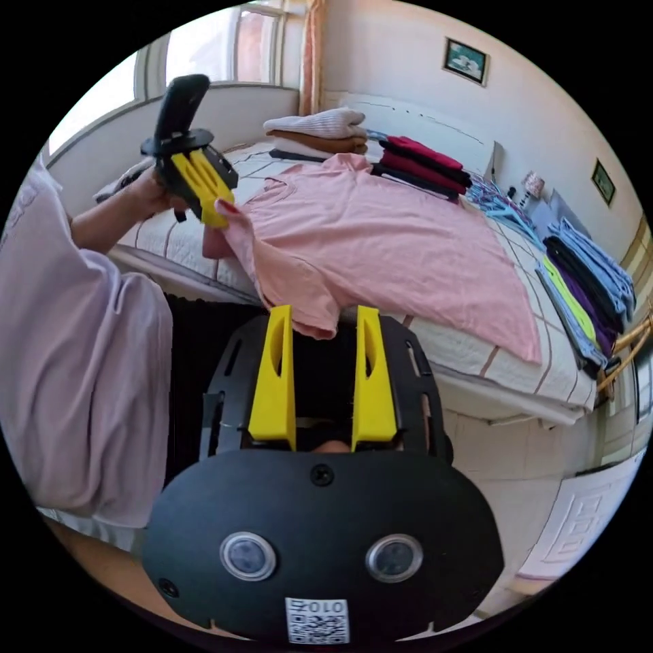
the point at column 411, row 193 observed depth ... 50.4 cm
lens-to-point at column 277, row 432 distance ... 6.0 cm
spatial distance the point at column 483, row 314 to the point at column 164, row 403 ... 52.0 cm
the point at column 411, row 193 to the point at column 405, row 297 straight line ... 48.9 cm
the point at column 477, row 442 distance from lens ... 73.9 cm
